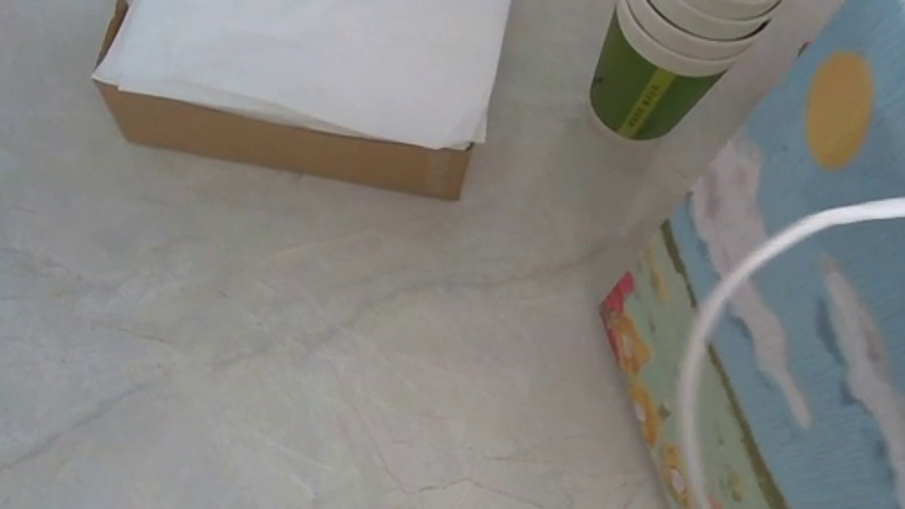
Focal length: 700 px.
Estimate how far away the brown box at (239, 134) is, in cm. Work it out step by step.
True size ≈ 20.1 cm
Opposite edges: (111, 112), (464, 175)
Size in pixels = √((464 - 111)² + (175 - 112)²) = 359 px
Depth = focal length × true size / size in pixels = 700 × 20.1 / 359 = 39.2 cm
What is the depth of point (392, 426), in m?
0.394
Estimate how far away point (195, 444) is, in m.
0.370
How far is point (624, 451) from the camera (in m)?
0.415
